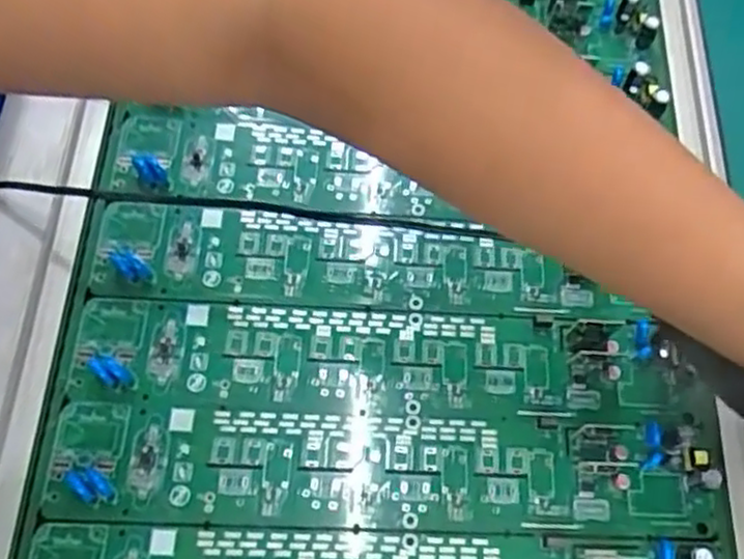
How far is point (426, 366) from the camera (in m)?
0.33
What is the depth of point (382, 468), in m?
0.31
